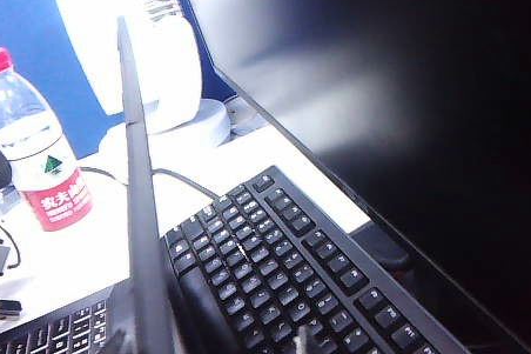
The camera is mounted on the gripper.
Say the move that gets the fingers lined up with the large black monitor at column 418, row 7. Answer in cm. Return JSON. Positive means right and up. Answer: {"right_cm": 5.5, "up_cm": 2.7}
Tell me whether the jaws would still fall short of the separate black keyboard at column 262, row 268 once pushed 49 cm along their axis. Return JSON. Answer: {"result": false}
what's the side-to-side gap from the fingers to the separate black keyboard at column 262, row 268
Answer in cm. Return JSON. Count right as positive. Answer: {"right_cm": 0.4}
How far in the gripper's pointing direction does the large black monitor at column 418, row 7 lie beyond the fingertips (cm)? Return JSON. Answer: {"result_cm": 9.9}
